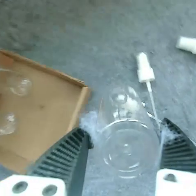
[request] Is the spot at pixel (23, 157) nearer to the point the photo was taken from than the spot at pixel (117, 147)? Yes or no?
[reply] no
[request] Find the distance between the spot at pixel (38, 81) and the camera. (Unit: inches) Round it.
[reply] 12 in
[request] Which of the spot at pixel (150, 108) and the spot at pixel (1, 124) is at the greater distance from the camera?
[reply] the spot at pixel (1, 124)
[request] Has the spot at pixel (9, 71) got more than 7.6 in of space between it and the camera? Yes or no?
[reply] yes
[request] What is the distance between the camera and the spot at pixel (30, 89), in inches? Round it.
[reply] 13 in
